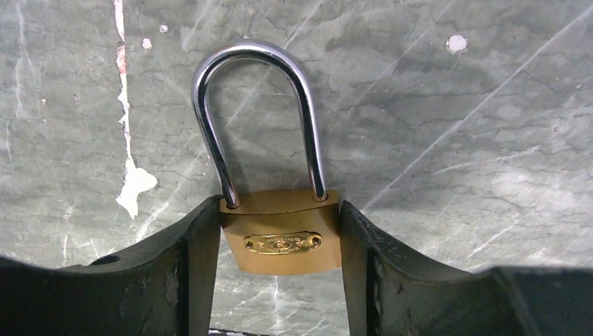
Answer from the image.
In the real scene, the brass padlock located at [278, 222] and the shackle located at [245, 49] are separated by 7 cm, point to point.
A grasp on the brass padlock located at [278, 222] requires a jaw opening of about 5 cm.
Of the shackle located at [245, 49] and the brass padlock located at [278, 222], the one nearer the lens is the shackle.
